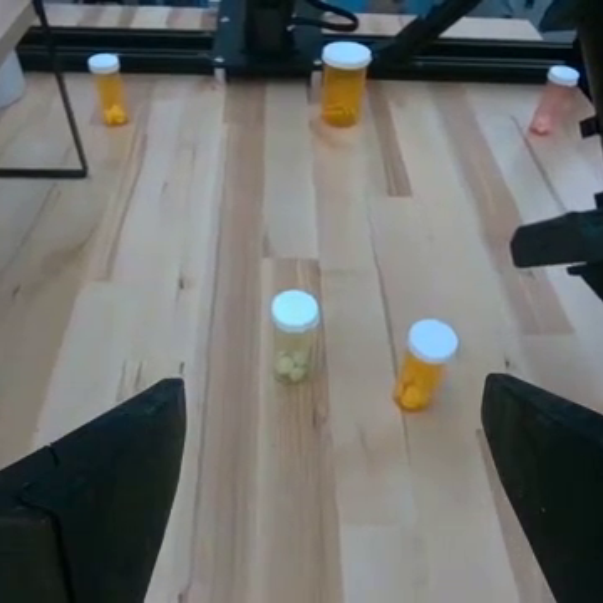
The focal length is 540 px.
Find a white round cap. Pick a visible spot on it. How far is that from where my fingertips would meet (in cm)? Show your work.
Where the fingertips would meet: at (333, 401), depth ≈ 11.0 cm
White round cap: at (295, 307), depth ≈ 30.6 cm
Forward = object depth - fingertip depth = 30.6 - 11.0 = 19.6 cm
Right of the fingertips ≈ -0.3 cm
Down from the fingertips ≈ -1.9 cm
Straight-line distance = sqrt(forward^2 + right^2 + down^2) = sqrt(19.6^2 + (-0.3)^2 + (-1.9)^2) = 19.7 cm
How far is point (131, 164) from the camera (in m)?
0.49
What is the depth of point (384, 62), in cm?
61.1
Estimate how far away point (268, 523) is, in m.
0.29
